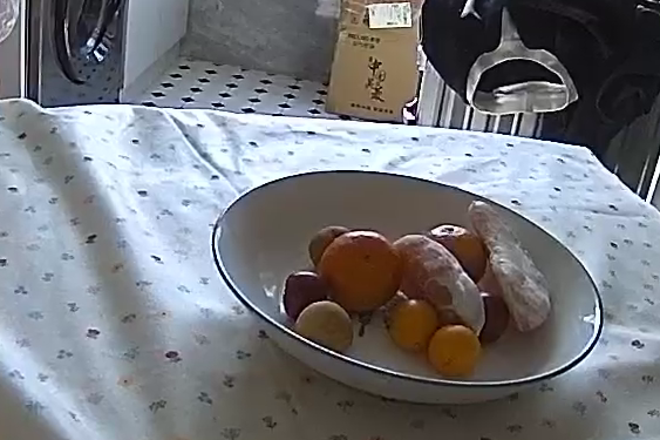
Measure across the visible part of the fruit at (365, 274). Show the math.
Actual span: about 4.3 cm
Endpoints: (331, 240), (389, 298)
Apparent span = sqrt((389 - 331)^2 + (298 - 240)^2) = 82 px
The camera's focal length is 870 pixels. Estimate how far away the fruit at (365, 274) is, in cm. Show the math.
Depth = focal length * actual span / apparent span = 870 * 4.3 / 82 = 45.6 cm
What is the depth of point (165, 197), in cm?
56.4
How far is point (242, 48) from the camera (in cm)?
305.9
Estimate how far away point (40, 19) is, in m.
1.820
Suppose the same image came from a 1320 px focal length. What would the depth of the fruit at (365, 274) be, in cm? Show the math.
Depth = focal length * actual span / apparent span = 1320 * 4.3 / 82 = 69.2 cm
